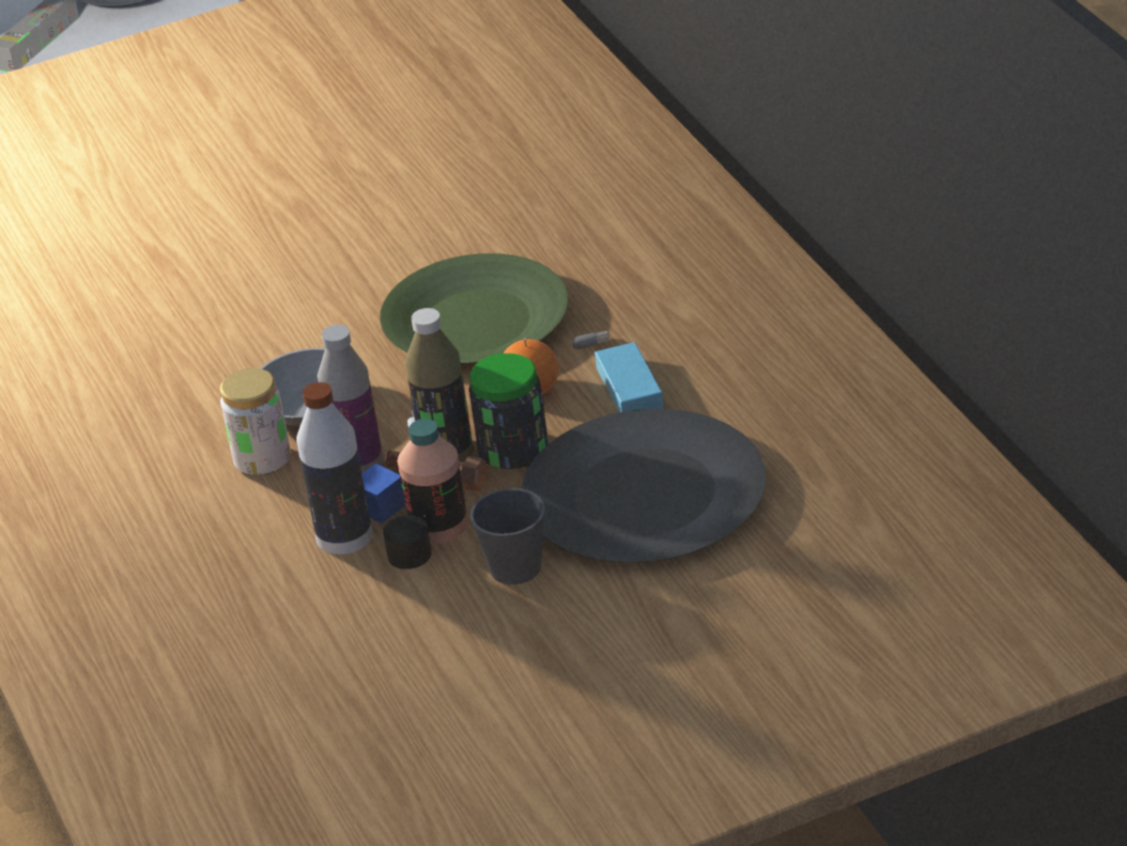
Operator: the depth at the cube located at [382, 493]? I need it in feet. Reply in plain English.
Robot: Maybe 11.0 feet.
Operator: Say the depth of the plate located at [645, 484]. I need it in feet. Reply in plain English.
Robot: About 11.1 feet.
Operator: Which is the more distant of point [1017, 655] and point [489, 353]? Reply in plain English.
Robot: Point [489, 353], it's more distant.
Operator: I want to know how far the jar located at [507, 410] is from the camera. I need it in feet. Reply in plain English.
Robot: 11.0 feet.
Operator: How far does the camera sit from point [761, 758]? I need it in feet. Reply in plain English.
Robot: Roughly 9.9 feet from the viewpoint.
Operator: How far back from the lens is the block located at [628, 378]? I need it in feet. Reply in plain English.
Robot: Depth: 11.4 feet.
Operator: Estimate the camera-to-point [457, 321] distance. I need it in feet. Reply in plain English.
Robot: About 12.0 feet from the camera.
